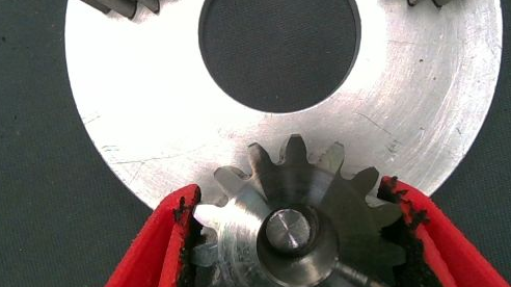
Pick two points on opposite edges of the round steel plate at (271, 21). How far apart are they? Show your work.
Actual size ≈ 13.9 cm
Endpoints: (67, 32), (499, 9)
Size in pixels = √((499 - 67)² + (32 - 9)²) = 433 px
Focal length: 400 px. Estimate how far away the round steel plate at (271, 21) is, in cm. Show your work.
Depth = focal length · actual size / size in pixels = 400 · 13.9 / 433 = 12.8 cm
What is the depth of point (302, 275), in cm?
7.6
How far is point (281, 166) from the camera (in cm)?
8.2
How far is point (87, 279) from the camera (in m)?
0.132
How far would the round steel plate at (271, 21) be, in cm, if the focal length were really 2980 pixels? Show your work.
Depth = focal length · actual size / size in pixels = 2980 · 13.9 / 433 = 95.7 cm
